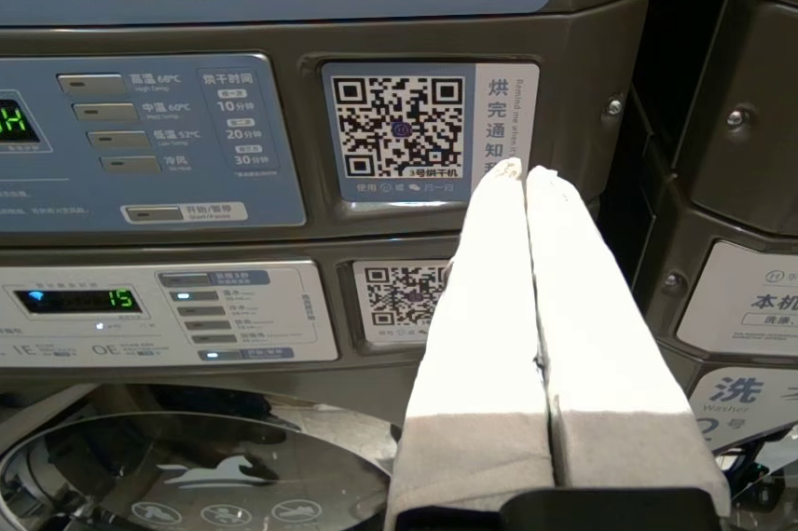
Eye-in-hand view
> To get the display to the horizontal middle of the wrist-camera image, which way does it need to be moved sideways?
Right
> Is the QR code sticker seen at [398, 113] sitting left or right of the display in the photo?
Right
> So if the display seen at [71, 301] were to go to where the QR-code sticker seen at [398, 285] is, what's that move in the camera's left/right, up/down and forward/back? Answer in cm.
20.2 cm right, then 1.0 cm up, then 0.9 cm forward
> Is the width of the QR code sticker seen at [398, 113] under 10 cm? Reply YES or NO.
YES
